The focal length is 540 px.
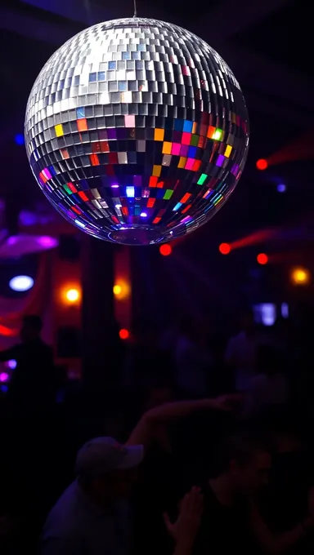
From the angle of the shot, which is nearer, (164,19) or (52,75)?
(52,75)

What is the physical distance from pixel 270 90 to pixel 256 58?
378 millimetres

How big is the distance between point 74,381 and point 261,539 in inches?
81.7

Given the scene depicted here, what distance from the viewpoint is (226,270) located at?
7.45 m

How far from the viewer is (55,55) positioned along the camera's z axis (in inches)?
31.2

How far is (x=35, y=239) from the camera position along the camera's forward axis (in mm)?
4934

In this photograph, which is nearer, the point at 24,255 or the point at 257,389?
the point at 257,389

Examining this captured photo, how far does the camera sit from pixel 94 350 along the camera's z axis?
3531 mm

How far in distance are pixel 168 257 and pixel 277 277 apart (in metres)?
1.93

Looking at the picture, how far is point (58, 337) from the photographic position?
4.21 meters

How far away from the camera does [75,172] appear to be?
29.7 inches

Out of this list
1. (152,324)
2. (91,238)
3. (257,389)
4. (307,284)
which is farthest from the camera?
(307,284)

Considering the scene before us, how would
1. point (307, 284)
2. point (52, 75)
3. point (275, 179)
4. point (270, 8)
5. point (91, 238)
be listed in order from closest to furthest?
1. point (52, 75)
2. point (270, 8)
3. point (91, 238)
4. point (275, 179)
5. point (307, 284)

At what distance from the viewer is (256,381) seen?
299 centimetres

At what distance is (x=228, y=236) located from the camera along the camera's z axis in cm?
656

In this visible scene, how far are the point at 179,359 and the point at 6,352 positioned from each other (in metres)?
1.25

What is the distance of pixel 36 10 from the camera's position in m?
2.35

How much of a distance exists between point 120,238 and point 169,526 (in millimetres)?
1625

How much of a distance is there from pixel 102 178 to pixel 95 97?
11cm

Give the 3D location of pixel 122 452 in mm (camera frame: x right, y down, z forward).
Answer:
(-132, 667, 2043)

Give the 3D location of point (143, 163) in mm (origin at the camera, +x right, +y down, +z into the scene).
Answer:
(-18, -151, 713)

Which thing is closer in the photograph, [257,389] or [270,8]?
[270,8]

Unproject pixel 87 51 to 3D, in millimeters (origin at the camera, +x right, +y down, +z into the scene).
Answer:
(-96, -312, 741)
